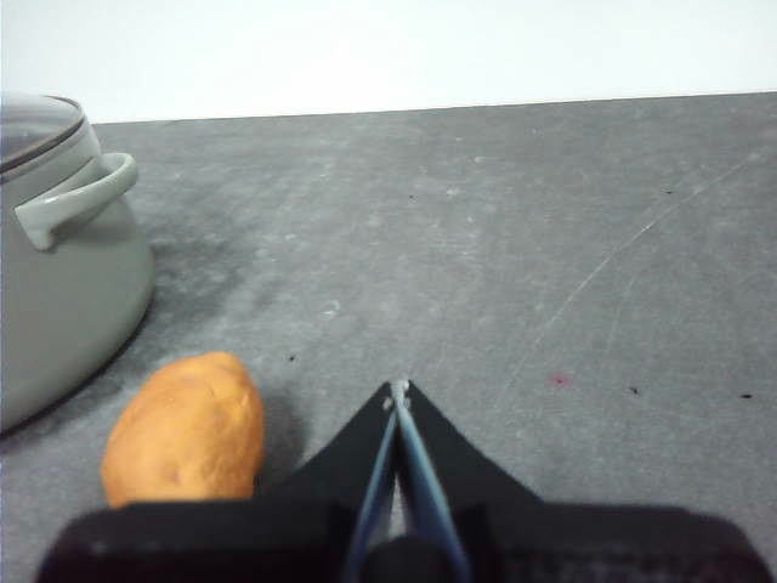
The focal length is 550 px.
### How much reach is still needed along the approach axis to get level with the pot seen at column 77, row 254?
About 17.0 cm along the axis.

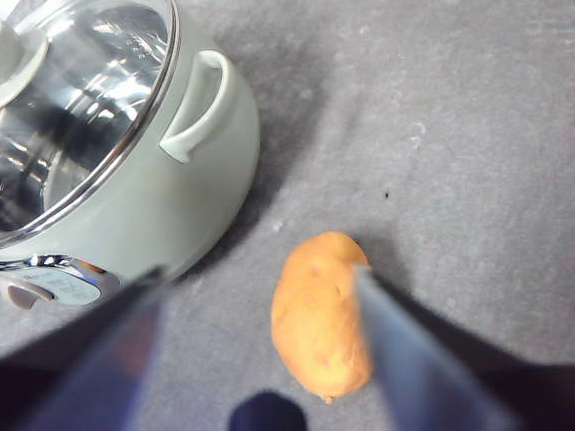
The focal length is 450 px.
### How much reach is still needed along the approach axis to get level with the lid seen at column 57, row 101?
About 31.1 cm along the axis.

